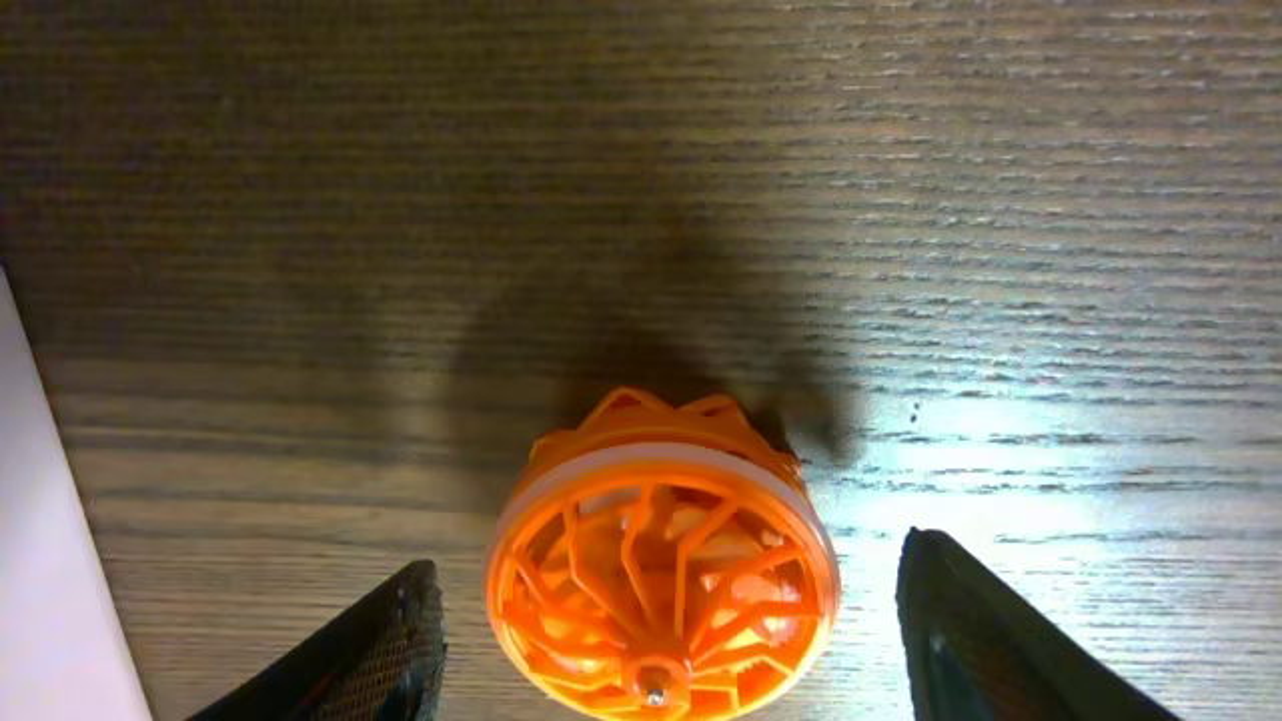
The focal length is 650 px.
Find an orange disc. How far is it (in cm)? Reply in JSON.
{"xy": [666, 583], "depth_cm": 8.8}
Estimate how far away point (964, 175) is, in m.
0.092
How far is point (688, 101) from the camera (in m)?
0.090
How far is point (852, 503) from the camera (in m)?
0.113
